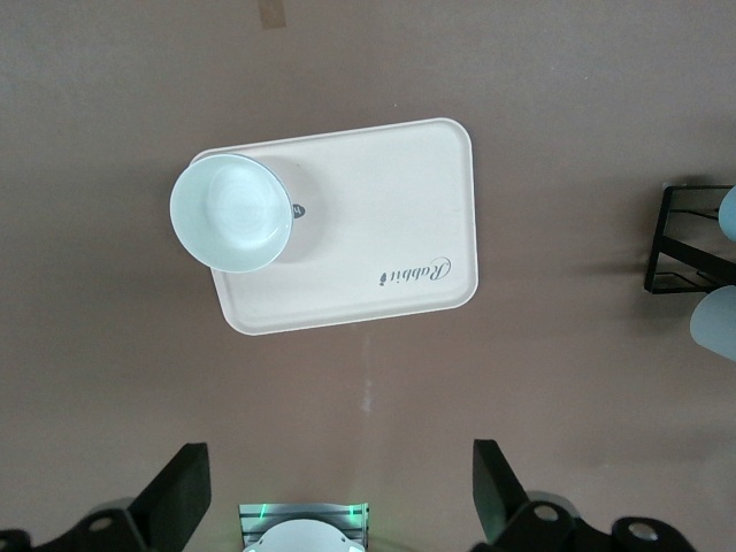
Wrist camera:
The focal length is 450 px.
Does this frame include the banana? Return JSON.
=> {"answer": false}
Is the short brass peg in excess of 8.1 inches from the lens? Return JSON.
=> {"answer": null}
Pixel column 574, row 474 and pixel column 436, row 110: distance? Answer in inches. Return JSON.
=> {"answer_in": 22.0}
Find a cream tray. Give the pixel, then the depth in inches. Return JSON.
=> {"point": [380, 219], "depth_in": 19.9}
